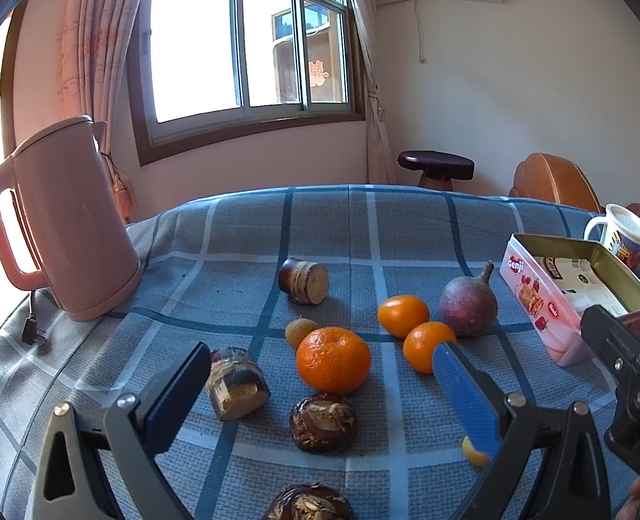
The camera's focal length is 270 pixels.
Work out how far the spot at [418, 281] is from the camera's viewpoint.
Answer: Roughly 26.4 centimetres from the viewpoint.
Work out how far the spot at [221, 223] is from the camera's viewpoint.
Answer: Roughly 32.6 centimetres from the viewpoint.
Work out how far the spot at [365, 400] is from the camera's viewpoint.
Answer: Roughly 15.6 centimetres from the viewpoint.
